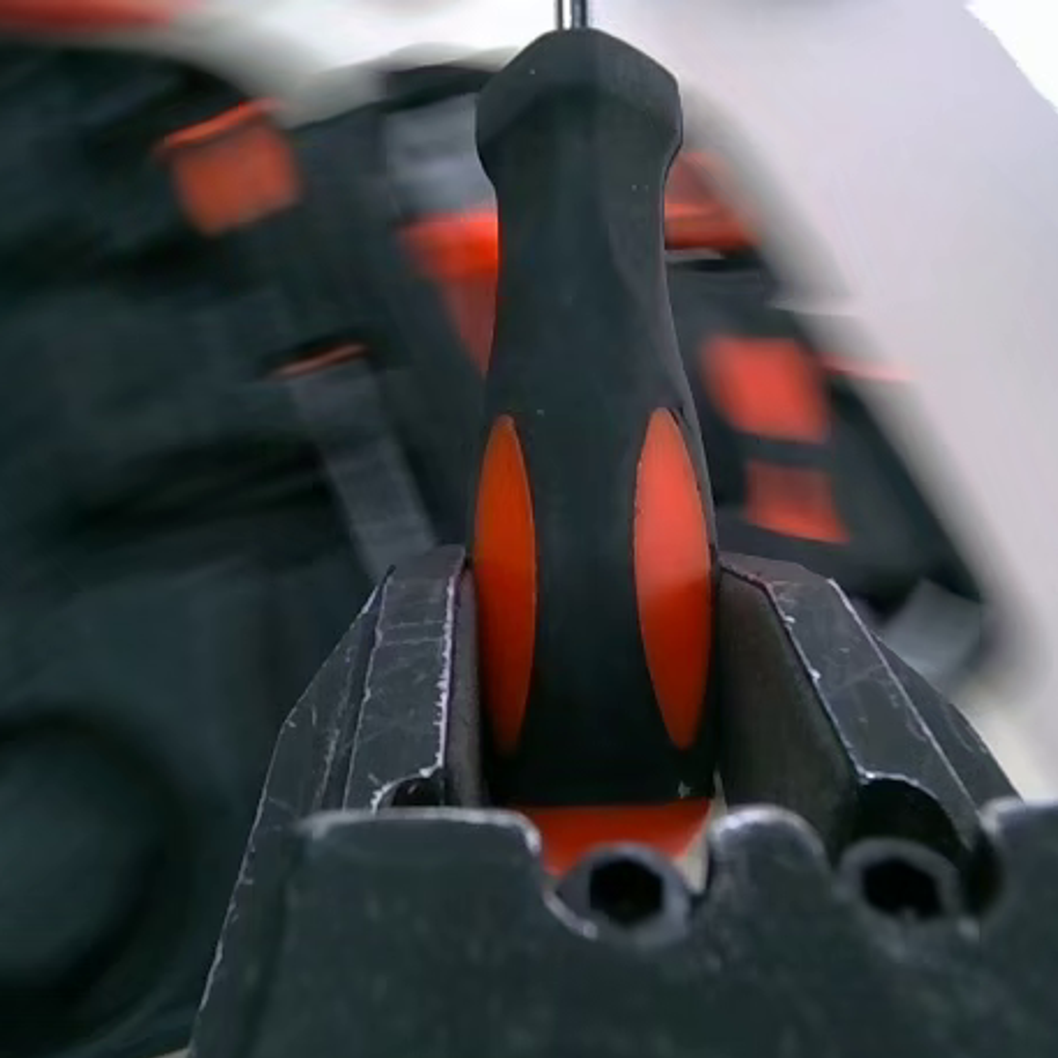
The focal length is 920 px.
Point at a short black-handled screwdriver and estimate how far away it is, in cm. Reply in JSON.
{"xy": [582, 443], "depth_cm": 9.1}
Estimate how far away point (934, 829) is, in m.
0.061
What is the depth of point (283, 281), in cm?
24.5
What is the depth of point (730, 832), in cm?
6.2
